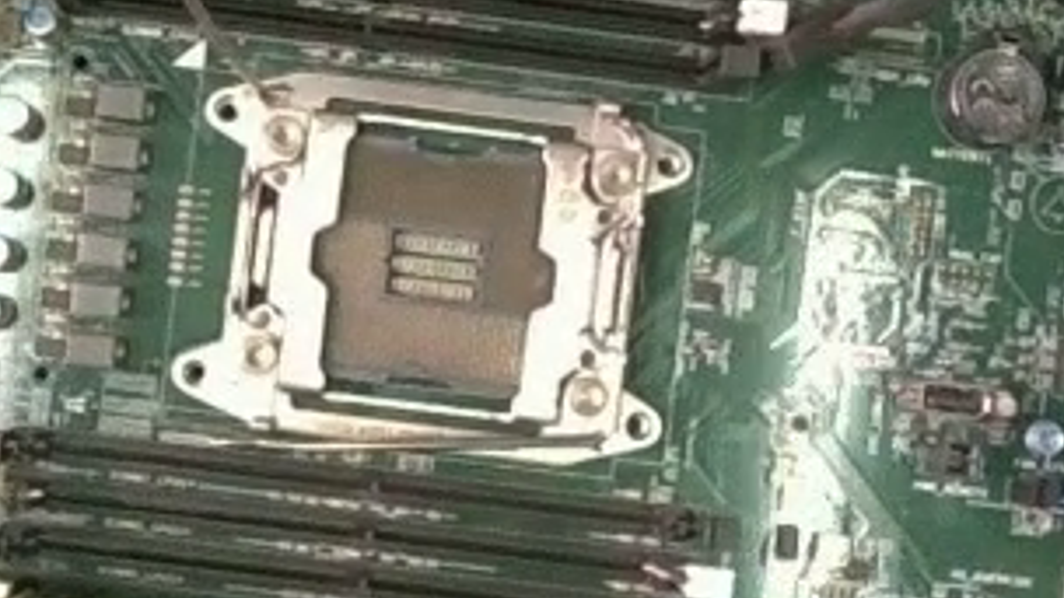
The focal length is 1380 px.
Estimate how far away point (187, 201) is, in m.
0.291
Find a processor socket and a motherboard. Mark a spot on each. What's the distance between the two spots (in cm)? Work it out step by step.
Processor socket: pixel (432, 285), depth ≈ 28.9 cm
Motherboard: pixel (330, 302), depth ≈ 28.9 cm
Gap in the image plane ≈ 2.2 cm
Depth gap = 28.9 - 28.9 = 0.0 cm
Distance = sqrt(gap in the image plane^2 + depth gap^2) = sqrt(2.2^2 + 0.0^2) = 2.2 cm
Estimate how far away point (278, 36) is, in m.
0.291
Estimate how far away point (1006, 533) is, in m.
0.292
